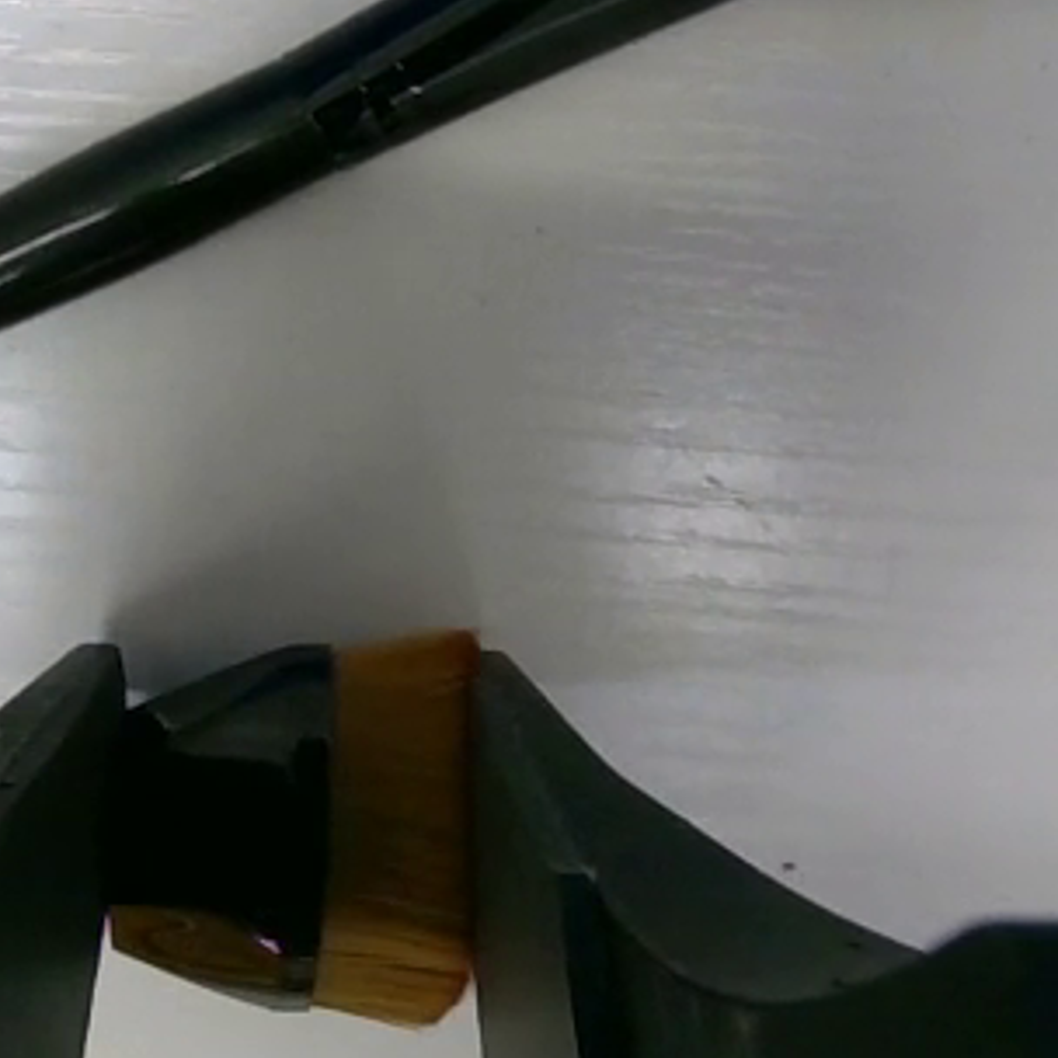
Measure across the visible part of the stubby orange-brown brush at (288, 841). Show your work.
Physical size: about 3.6 cm
Edge pixels: (287, 1002), (291, 647)
Apparent size = sqrt((291 - 287)^2 + (1002 - 647)^2) = 355 px
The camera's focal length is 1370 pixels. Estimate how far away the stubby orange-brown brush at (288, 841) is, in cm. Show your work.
Depth = focal length * physical size / apparent size = 1370 * 3.6 / 355 = 13.9 cm
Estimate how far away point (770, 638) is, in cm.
15.2
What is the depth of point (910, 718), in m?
0.16
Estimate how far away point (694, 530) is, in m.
0.15
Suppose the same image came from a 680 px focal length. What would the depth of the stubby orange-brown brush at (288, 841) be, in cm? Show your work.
Depth = focal length * physical size / apparent size = 680 * 3.6 / 355 = 6.9 cm
